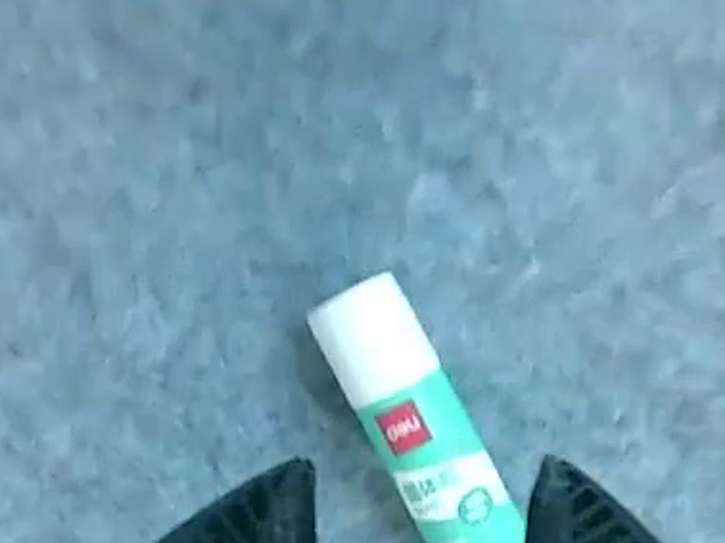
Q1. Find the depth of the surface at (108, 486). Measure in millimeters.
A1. 182 millimeters

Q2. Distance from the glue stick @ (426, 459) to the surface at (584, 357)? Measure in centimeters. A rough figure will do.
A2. 4 centimeters

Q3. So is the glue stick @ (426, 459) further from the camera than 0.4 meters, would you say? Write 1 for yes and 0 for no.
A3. 0

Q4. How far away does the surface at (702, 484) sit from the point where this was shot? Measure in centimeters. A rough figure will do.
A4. 18 centimeters

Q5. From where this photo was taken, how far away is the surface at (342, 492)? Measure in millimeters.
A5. 181 millimeters

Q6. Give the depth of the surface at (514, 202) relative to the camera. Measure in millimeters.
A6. 187 millimeters

